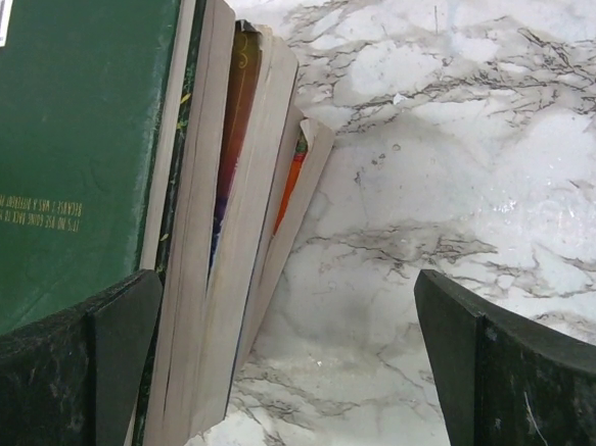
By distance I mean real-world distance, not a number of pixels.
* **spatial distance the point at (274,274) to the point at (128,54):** 20.2 cm.
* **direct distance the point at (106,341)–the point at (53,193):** 9.3 cm.
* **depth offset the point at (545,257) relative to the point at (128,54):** 12.3 cm.
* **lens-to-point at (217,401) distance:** 23.0 cm.
